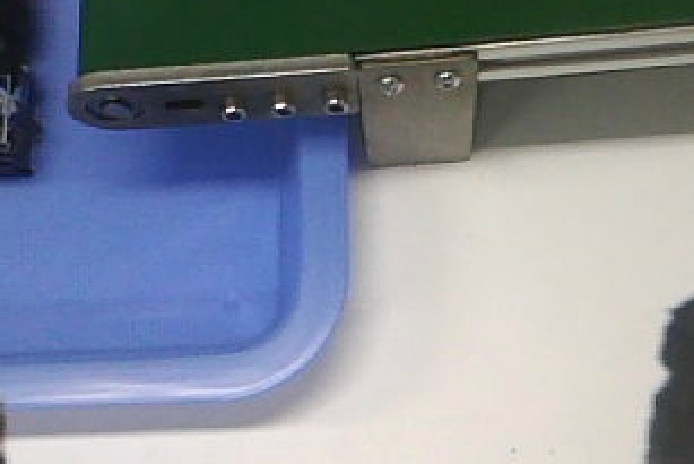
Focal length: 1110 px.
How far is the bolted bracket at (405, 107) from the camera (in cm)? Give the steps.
True size ≈ 3.4 cm
Endpoints: (361, 111), (476, 103)
Size in the image = √((476 − 361)² + (111 − 103)²) = 115 px
Distance from the camera = focal length × true size ÷ size in the image = 1110 × 3.4 ÷ 115 = 32.8 cm
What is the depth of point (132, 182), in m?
0.363
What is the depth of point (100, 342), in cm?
34.5
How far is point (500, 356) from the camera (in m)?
0.336
